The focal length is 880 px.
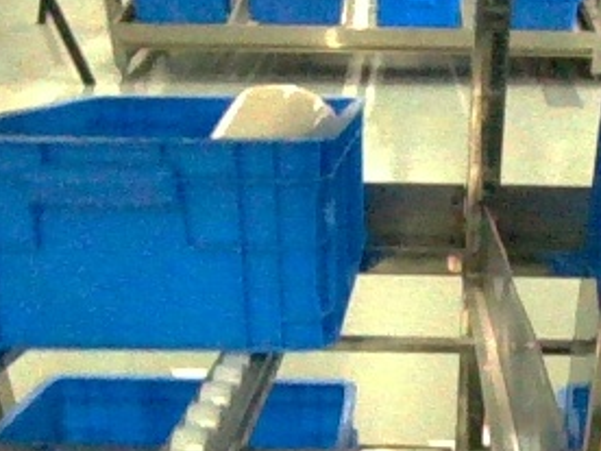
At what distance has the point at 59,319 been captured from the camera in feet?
2.28

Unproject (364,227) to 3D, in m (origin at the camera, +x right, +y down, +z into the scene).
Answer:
(0.079, 0.003, 1.063)

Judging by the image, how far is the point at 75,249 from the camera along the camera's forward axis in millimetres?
678

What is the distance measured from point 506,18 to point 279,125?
26.9cm

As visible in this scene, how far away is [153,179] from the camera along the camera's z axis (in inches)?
25.74

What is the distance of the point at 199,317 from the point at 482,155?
1.494 ft

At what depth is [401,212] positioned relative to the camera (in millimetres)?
1059

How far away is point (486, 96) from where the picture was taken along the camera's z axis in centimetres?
97.6

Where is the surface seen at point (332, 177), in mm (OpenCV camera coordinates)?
(26, -36, 679)

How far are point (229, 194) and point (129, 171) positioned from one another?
0.07 metres

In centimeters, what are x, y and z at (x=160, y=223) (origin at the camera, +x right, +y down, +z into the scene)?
(-9.8, 0.0, 66.4)

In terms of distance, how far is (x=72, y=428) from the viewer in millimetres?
1251

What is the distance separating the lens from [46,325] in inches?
27.43

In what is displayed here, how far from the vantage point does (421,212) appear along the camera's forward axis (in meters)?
1.06

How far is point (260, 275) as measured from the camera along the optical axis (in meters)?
0.67
